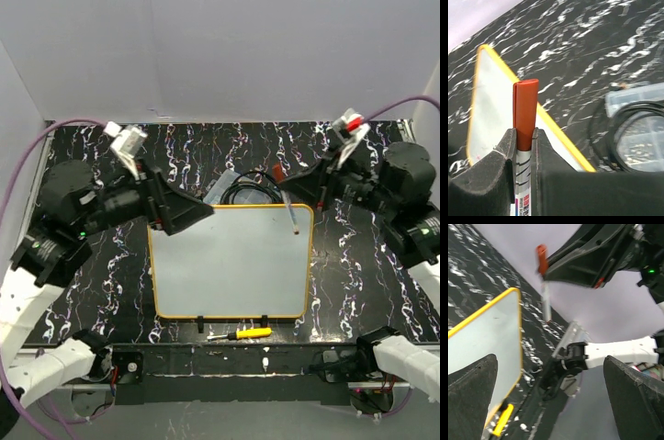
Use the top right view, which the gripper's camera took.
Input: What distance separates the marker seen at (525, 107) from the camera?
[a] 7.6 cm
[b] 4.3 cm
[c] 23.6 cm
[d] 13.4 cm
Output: d
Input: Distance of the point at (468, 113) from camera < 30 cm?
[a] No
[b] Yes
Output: a
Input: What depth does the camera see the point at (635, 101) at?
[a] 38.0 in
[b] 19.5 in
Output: b
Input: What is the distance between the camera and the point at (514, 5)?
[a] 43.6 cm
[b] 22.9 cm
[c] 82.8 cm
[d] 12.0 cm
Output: c
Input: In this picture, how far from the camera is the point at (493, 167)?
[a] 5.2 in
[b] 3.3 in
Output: b
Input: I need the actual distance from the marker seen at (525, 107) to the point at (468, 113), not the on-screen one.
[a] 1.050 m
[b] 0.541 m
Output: b
